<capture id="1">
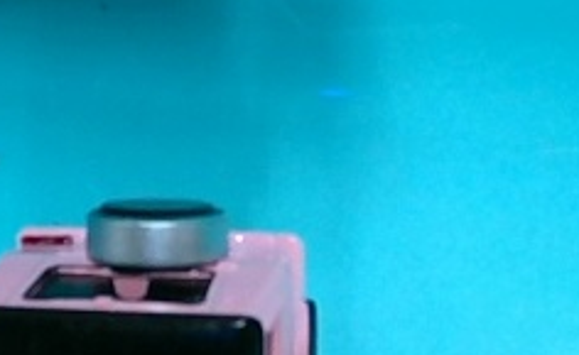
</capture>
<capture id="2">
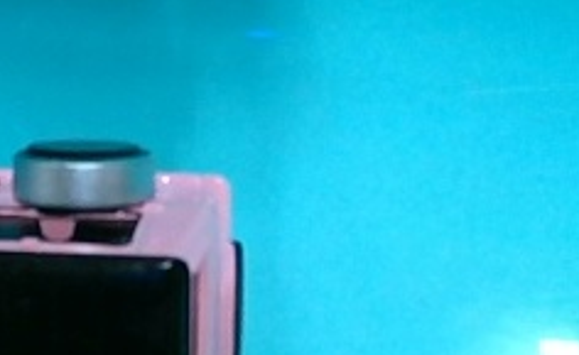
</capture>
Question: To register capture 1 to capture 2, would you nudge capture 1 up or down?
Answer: up

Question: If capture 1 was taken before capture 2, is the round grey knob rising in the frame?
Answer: yes

